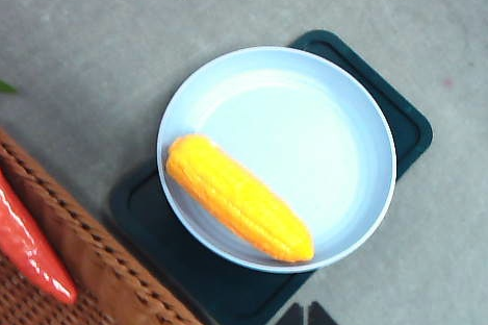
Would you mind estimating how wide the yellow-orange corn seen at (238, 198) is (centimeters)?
4.4 cm
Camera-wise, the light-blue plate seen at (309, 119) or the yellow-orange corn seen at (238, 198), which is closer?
the yellow-orange corn
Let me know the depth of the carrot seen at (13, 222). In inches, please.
12.7 in
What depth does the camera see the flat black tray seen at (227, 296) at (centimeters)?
37.6 cm
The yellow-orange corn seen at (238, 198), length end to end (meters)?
0.141 m
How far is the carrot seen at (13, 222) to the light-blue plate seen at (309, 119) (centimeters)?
25.0 cm
